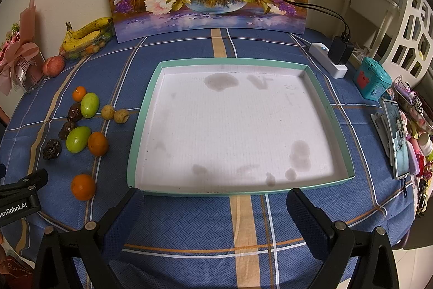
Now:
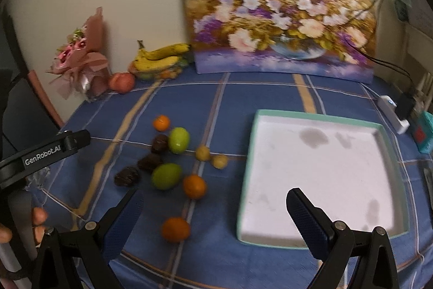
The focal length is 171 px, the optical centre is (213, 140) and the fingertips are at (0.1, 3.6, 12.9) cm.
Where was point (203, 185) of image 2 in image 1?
[102, 140]
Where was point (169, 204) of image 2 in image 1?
[82, 166]
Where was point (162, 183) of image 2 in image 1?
[73, 146]
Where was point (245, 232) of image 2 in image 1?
[142, 182]
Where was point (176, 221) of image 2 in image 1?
[80, 178]
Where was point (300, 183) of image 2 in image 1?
[203, 127]
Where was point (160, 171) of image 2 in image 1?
[70, 136]
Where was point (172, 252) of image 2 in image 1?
[86, 211]
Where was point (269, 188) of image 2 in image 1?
[167, 135]
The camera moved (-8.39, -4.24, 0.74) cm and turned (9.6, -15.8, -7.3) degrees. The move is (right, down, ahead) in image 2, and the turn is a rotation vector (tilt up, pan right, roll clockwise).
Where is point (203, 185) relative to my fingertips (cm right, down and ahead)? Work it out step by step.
Same point in image 1: (102, 140)
Lens distortion: too large to triangulate
Depth by eye ≈ 23.5 cm
Right of the camera ≈ -1.5 cm
Down from the camera ≈ 6.4 cm
From the fingertips = (right, down, depth) - fingertips = (-1.5, 6.4, 23.5) - (0.1, 3.6, 12.9) = (-1.6, 2.8, 10.6) cm
Between the fingers? no
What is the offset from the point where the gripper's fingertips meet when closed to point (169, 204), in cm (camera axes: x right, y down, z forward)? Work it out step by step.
Same point in image 1: (82, 166)
Lens distortion: too large to triangulate
Depth by eye ≈ 24.6 cm
Right of the camera ≈ -7.0 cm
Down from the camera ≈ 10.0 cm
From the fingertips = (right, down, depth) - fingertips = (-7.0, 10.0, 24.6) - (0.1, 3.6, 12.9) = (-7.1, 6.4, 11.7) cm
Between the fingers? no
